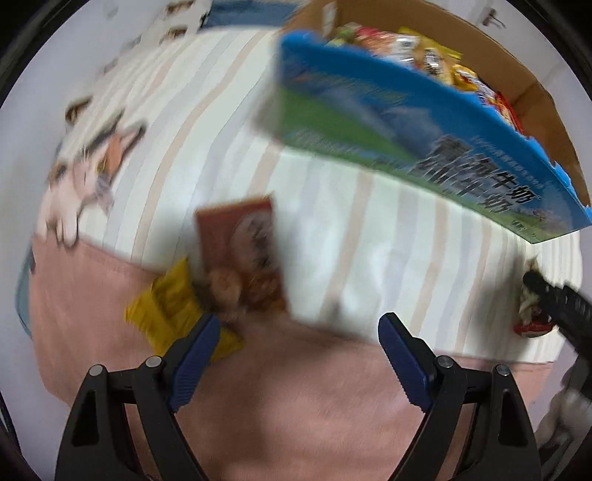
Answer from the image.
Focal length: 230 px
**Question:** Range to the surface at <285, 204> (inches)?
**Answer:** 6.4 inches

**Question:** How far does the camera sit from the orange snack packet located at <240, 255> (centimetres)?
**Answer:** 15.5 centimetres

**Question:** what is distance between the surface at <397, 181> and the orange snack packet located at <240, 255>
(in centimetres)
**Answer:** 13.7 centimetres

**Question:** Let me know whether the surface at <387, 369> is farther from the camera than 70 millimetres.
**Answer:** yes

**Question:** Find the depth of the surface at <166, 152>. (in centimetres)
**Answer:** 16.4 centimetres

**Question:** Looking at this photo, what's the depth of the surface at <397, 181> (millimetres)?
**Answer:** 169 millimetres

